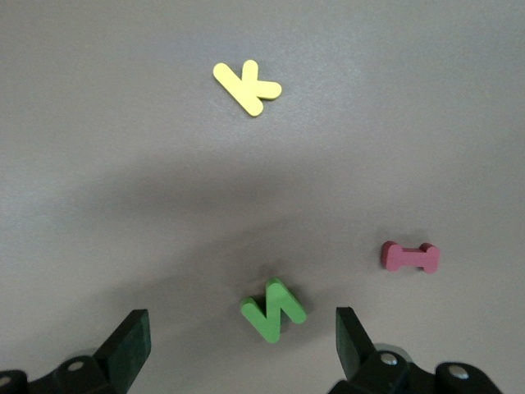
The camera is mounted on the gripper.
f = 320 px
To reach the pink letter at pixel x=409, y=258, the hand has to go right.
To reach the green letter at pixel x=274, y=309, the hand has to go right.
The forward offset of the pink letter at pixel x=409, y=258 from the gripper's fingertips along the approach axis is 2.4 centimetres.
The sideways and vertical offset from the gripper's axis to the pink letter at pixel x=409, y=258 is 9.7 centimetres right and 2.2 centimetres up.
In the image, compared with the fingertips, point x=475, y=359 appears lower.
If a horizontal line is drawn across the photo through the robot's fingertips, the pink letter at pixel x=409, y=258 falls above it.
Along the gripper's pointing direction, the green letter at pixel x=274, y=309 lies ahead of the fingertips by 2.3 centimetres.
